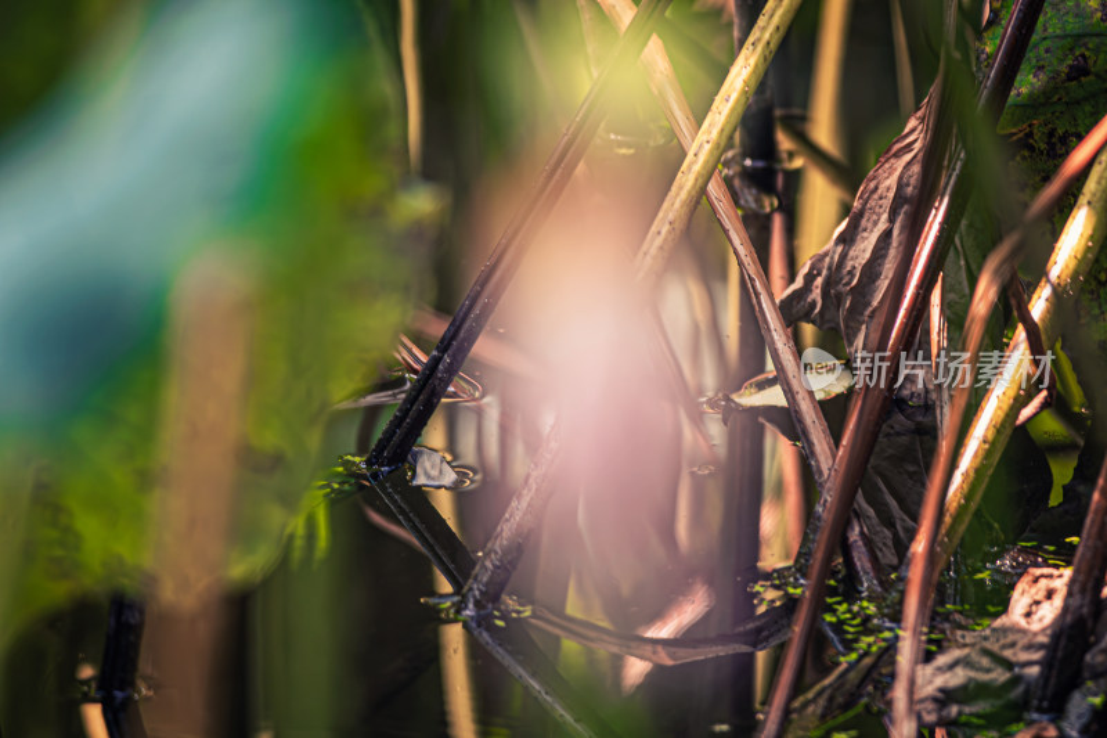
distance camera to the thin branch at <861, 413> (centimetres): 59.5
